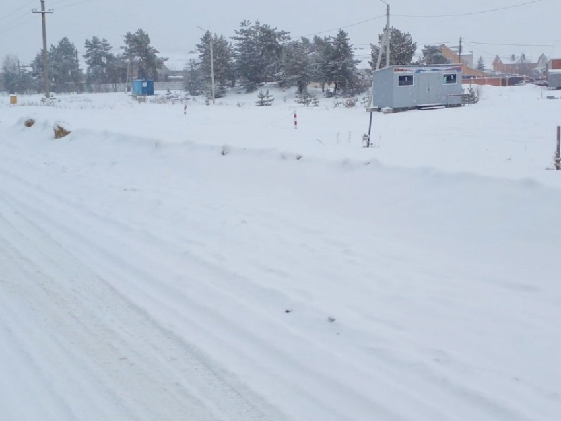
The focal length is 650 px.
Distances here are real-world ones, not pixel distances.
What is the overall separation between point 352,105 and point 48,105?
67.8 feet

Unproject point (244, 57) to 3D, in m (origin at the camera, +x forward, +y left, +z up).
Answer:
(71.94, 3.96, 16.91)

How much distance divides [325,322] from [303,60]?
61476mm

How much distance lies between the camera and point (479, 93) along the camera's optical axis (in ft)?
156

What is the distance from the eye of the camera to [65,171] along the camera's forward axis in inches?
582

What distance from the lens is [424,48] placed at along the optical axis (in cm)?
7875

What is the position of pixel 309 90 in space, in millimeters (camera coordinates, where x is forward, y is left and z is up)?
(69750, -3068, 12801)

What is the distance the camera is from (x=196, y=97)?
73.1 m

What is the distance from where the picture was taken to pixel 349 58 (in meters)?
62.2

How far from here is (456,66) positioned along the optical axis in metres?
42.8

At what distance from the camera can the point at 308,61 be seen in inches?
2586

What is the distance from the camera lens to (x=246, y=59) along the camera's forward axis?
7188 centimetres

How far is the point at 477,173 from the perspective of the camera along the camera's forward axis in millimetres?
9328

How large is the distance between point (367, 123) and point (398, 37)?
108 ft

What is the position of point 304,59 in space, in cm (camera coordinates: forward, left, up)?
(6506, -240, 1510)

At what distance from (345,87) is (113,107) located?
29.8 m
